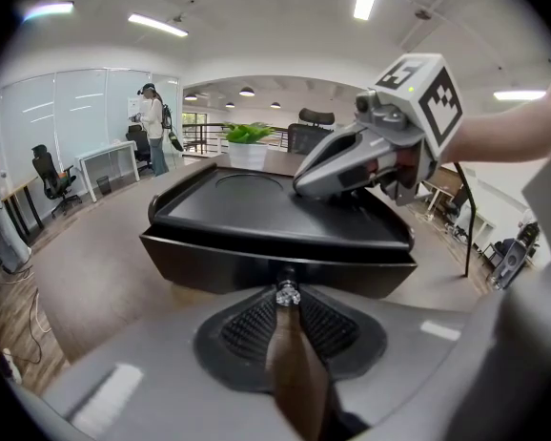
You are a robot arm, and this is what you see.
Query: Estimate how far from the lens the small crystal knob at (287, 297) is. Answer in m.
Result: 0.103 m.
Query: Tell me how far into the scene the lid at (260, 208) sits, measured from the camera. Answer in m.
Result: 0.127 m.
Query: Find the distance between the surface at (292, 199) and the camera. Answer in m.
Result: 0.148 m.
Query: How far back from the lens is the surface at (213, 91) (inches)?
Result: 134.6 in.
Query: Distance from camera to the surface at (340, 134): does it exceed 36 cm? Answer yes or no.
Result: No.
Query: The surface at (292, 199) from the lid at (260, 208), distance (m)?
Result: 0.039 m.
